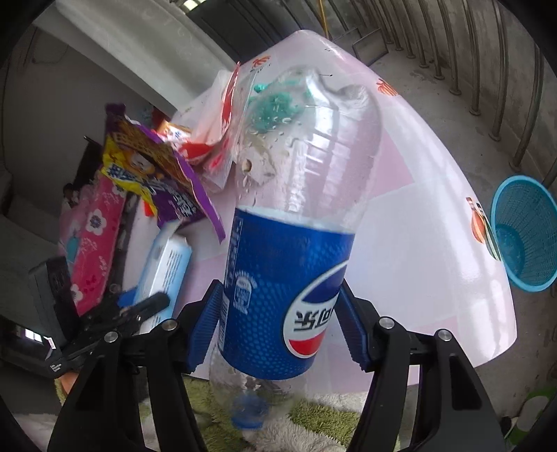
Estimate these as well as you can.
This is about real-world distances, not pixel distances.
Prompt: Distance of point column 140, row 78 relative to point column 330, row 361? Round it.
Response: 42 in

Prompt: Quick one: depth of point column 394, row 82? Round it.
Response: 30 in

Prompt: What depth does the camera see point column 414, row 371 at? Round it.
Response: 4 in

